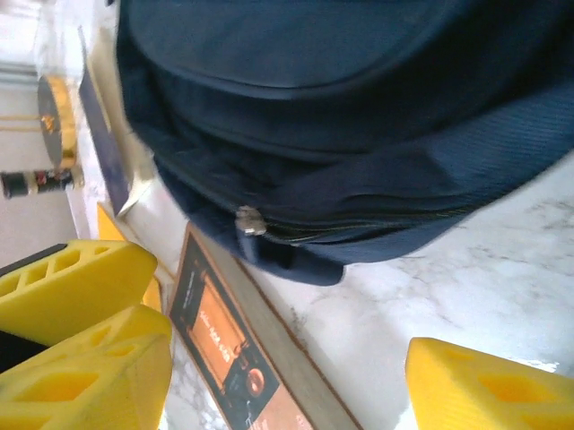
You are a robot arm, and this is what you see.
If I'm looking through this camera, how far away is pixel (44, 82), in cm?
57.7 cm

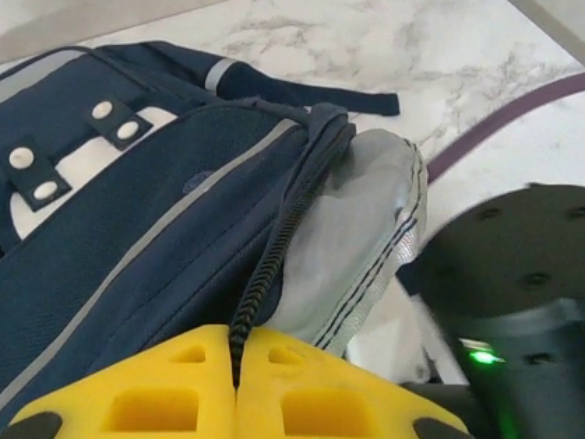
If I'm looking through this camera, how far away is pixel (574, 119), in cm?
52.5 cm

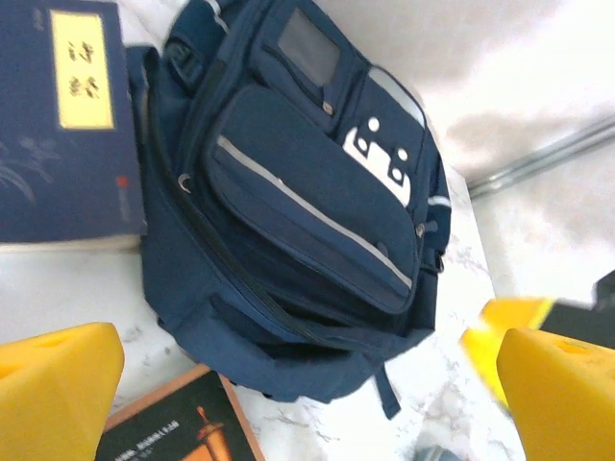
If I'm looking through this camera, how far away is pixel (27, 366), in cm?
6.9 cm

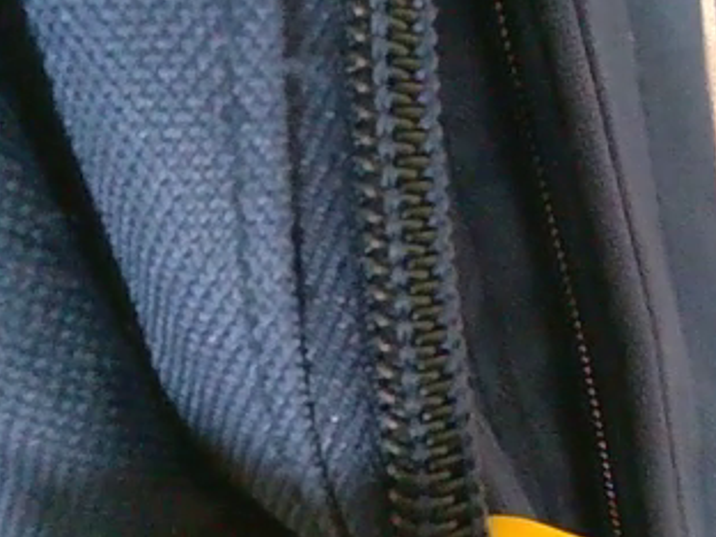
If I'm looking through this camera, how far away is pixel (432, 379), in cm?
6.2 cm

